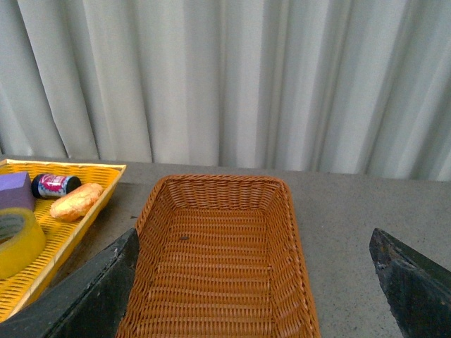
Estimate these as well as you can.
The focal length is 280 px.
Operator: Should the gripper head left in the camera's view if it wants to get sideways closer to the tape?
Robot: yes
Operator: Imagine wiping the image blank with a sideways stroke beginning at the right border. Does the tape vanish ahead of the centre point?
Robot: no
